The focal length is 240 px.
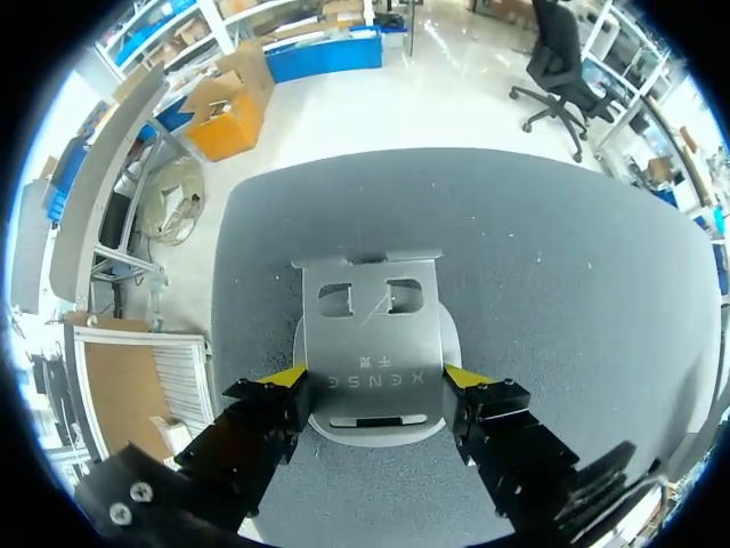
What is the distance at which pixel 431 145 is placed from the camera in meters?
1.02

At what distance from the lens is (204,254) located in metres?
0.98

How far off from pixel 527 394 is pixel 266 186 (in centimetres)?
18.5

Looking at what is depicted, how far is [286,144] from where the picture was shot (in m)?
1.07

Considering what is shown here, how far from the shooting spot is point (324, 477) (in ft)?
0.35

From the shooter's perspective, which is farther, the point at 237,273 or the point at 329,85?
the point at 329,85

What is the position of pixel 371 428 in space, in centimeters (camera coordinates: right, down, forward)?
(-0.2, 6.6, 9.4)

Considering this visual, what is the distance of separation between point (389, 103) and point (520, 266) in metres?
1.41

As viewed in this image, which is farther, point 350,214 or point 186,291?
point 186,291

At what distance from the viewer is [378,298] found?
10.2cm

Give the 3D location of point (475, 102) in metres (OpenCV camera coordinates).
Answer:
(0.622, -1.127, 1.095)

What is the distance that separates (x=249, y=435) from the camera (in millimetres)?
55

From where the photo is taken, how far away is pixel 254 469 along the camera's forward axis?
0.04 m

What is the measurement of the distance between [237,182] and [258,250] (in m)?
1.23

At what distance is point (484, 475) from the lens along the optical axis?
0.171ft

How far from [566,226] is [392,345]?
0.15 m

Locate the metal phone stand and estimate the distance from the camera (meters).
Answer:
(372,331), 0.100 meters

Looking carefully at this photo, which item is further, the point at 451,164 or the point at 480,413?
the point at 451,164
